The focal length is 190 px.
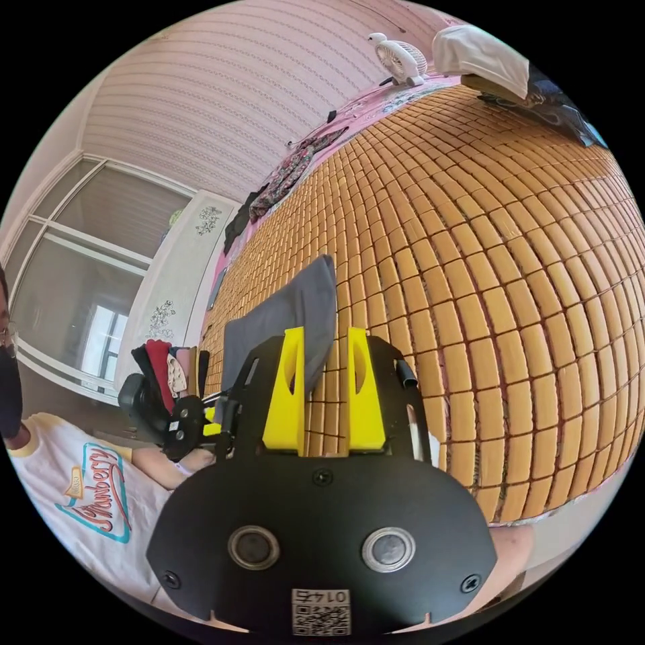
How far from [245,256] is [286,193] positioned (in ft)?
0.874

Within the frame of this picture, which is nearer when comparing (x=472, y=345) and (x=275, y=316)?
(x=472, y=345)

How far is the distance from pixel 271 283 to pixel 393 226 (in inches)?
10.57

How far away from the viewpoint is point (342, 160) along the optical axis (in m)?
0.322

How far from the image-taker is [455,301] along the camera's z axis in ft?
0.384

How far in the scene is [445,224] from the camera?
131 mm

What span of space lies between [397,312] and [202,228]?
147.1 centimetres

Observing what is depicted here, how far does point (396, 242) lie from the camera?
16.8cm

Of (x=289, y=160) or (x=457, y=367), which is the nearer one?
(x=457, y=367)

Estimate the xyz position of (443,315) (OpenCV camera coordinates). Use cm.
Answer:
(8.8, -1.0, 12.1)

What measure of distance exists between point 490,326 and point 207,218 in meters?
1.619

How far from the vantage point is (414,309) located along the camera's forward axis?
13.9cm

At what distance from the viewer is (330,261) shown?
0.235m

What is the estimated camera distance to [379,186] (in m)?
0.212

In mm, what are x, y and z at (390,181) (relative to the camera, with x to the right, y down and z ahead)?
(91, -199, 198)

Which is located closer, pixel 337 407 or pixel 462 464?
pixel 462 464

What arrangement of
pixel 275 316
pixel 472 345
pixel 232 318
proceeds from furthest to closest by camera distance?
pixel 232 318, pixel 275 316, pixel 472 345

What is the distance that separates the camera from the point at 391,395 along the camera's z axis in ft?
0.237

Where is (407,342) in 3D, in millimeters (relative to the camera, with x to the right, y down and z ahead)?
(65, 11, 137)

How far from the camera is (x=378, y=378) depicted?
79 millimetres

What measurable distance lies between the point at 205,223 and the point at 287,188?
97.1 centimetres

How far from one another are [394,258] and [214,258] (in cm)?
127.0

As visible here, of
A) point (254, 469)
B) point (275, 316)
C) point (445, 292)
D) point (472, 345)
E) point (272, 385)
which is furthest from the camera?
point (275, 316)
